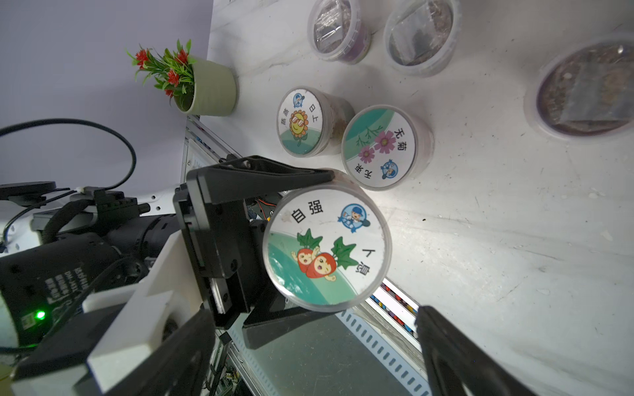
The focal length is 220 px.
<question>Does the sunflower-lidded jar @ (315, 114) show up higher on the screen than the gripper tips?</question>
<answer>yes</answer>
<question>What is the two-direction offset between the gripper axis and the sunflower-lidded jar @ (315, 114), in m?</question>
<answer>0.001 right, 0.047 up</answer>
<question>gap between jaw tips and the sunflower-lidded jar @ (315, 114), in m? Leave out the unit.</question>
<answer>0.224</answer>
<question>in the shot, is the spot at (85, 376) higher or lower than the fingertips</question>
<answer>lower</answer>
